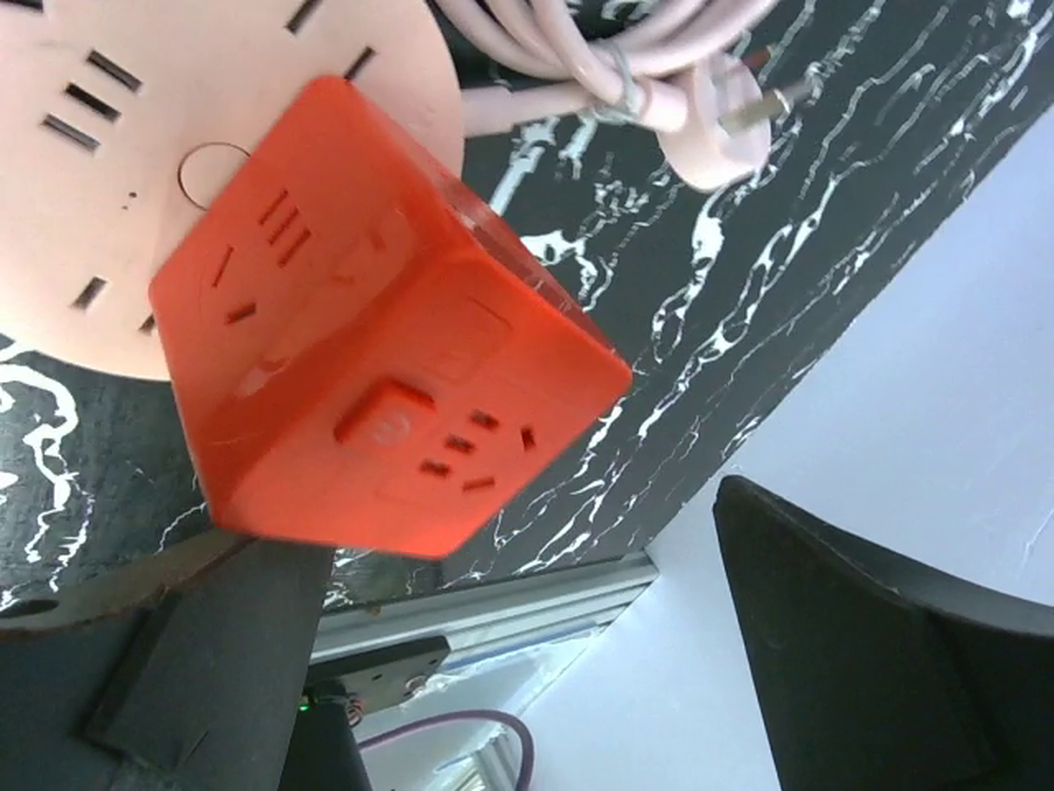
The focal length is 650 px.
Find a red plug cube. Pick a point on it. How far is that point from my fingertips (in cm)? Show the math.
Where the fingertips would meet: at (525, 486), depth ≈ 14.9 cm
Red plug cube: at (382, 366), depth ≈ 9.0 cm
Ahead = object depth - fingertip depth = 9.0 - 14.9 = -5.9 cm
Right of the fingertips ≈ -1.9 cm
Down from the fingertips ≈ -2.4 cm
Total distance = sqrt(ahead^2 + right^2 + down^2) = sqrt((-5.9)^2 + (-1.9)^2 + (-2.4)^2) = 6.6 cm
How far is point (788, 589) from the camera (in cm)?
10.7
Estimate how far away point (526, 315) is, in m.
0.096
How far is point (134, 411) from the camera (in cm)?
18.1
